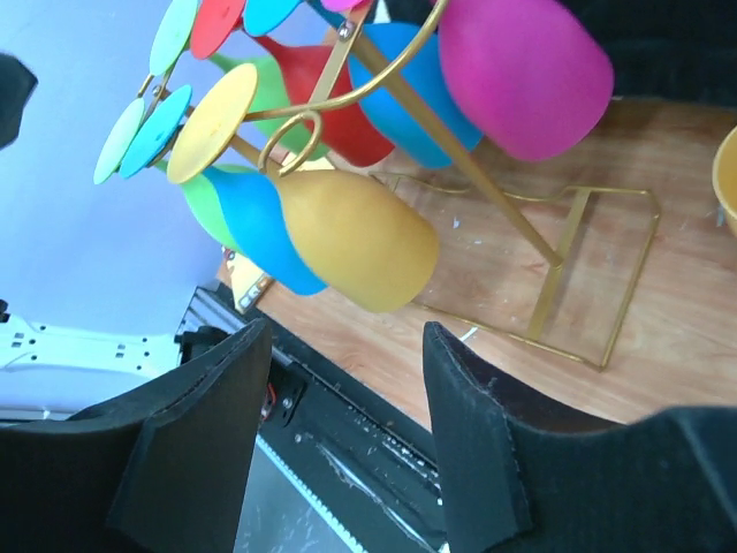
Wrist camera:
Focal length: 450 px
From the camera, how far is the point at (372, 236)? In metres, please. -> 0.279 metres
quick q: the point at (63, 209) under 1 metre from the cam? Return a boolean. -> True
